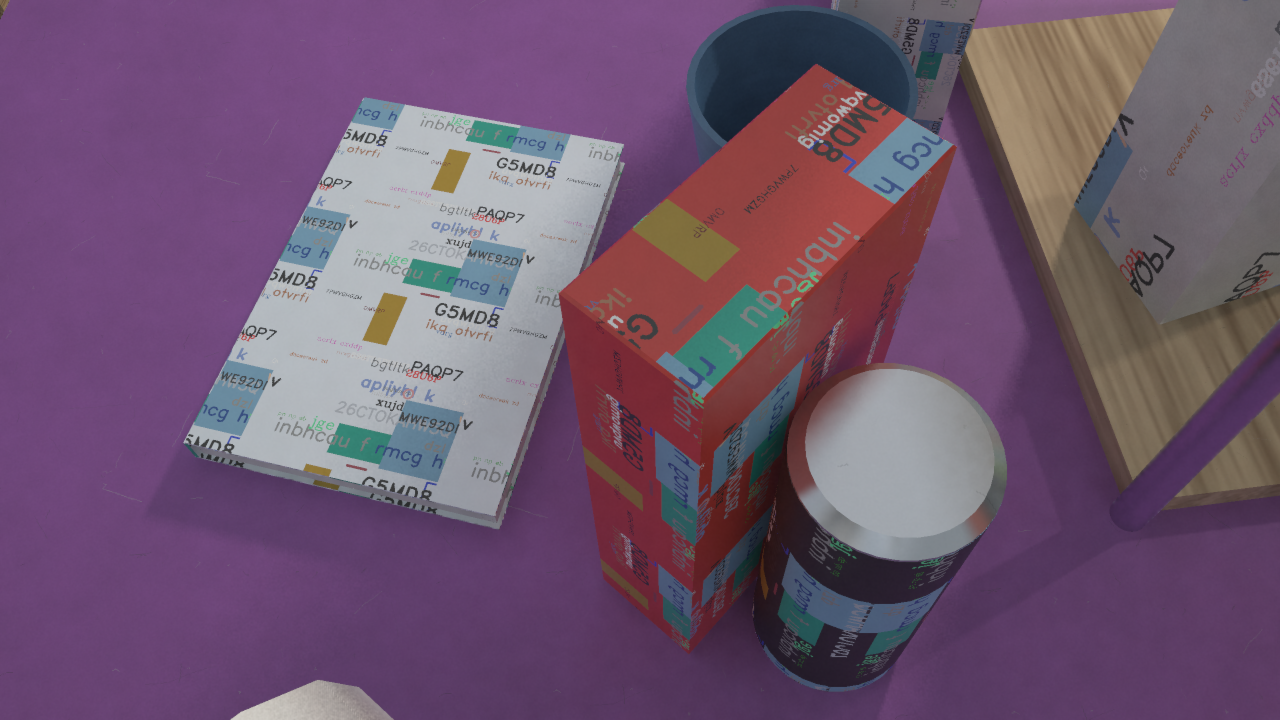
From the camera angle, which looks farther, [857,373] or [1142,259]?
[1142,259]

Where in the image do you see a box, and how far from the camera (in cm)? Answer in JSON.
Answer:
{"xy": [739, 334], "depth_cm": 21.8}

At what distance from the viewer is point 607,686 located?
36.3cm

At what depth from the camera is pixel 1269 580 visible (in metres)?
0.376

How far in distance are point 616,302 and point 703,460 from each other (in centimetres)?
4.1

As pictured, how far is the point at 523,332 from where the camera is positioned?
42.0cm

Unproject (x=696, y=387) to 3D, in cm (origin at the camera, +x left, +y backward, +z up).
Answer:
(-1.1, -21.2, -0.5)

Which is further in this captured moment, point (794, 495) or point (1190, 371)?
point (1190, 371)

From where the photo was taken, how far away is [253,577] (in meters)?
0.385

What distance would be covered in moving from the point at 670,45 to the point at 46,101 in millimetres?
297

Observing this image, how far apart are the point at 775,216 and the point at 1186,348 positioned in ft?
0.832

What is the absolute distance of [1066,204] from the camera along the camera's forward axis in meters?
0.447

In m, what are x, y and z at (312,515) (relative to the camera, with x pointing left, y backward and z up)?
(0.121, -0.397, -0.058)

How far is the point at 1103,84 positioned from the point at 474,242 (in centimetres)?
28.8

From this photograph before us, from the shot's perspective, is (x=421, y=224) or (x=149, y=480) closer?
(x=149, y=480)

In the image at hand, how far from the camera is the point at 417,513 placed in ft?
1.301

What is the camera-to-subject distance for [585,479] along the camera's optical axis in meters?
0.402

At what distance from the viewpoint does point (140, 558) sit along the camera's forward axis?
1.280ft
